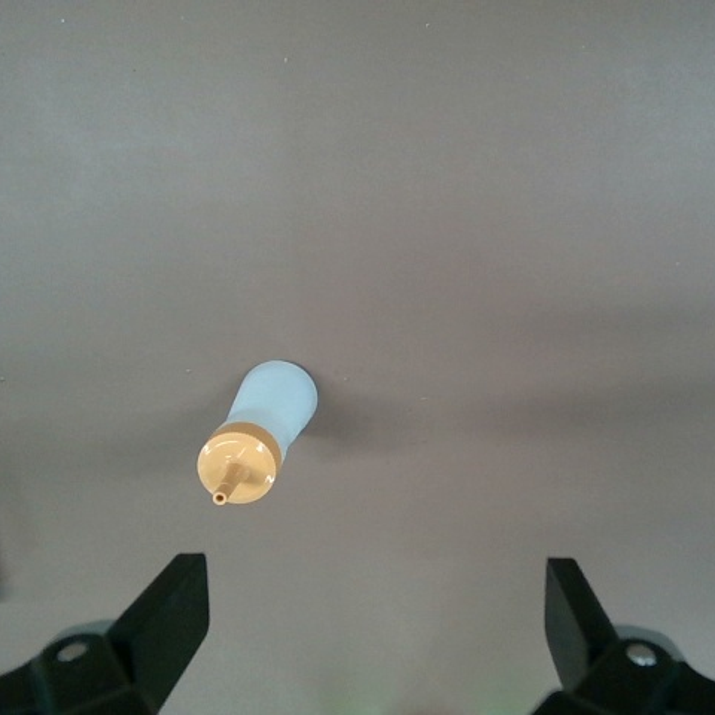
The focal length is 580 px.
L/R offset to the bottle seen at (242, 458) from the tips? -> 10.4 centimeters left.
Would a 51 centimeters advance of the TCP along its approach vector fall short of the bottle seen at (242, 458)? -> No.
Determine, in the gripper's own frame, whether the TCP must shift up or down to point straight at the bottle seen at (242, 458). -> Down.
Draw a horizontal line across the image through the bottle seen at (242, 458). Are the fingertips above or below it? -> Below.
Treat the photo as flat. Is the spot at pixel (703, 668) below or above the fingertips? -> Below.
